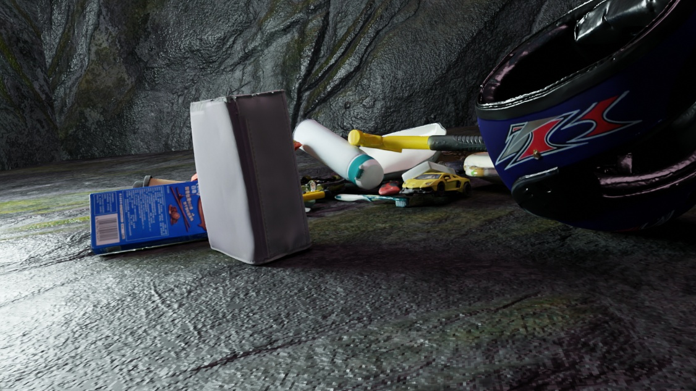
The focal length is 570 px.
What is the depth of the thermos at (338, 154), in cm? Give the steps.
Edges: (296, 126), (380, 183)
Actual span parallel to the image plane ~ 20.0 cm
Apparent span = sqrt((380 - 296)**2 + (183 - 126)**2) = 102 px
Distance from the camera = focal length * actual span / apparent span = 570 * 20.0 / 102 = 111.8 cm
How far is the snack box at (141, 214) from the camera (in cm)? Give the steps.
Edges: (90, 224), (201, 207)
Actual span parallel to the image plane ~ 15.9 cm
Apparent span = sqrt((201 - 90)**2 + (224 - 207)**2) = 112 px
Distance from the camera = focal length * actual span / apparent span = 570 * 15.9 / 112 = 80.9 cm
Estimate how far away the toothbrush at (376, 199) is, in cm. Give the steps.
Edges: (334, 198), (409, 202)
Actual span parallel to the image plane ~ 12.8 cm
Apparent span = sqrt((409 - 334)**2 + (202 - 198)**2) = 75 px
Distance from the camera = focal length * actual span / apparent span = 570 * 12.8 / 75 = 97.3 cm
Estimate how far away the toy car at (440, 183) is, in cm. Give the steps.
Edges: (402, 183), (470, 183)
Actual span parallel to the image plane ~ 11.2 cm
Apparent span = 470 - 402 = 68 px
Distance from the camera = focal length * actual span / apparent span = 570 * 11.2 / 68 = 93.9 cm
